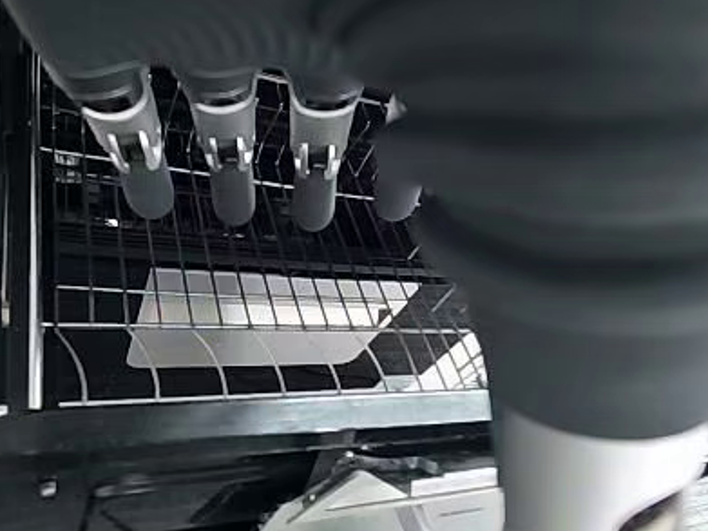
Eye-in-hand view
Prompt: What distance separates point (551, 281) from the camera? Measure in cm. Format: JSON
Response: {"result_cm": 6.2}

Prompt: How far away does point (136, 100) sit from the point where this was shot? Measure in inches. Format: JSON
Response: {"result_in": 5.1}

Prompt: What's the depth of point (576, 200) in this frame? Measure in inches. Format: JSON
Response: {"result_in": 2.2}

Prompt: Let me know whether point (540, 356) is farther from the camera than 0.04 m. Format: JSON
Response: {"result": true}

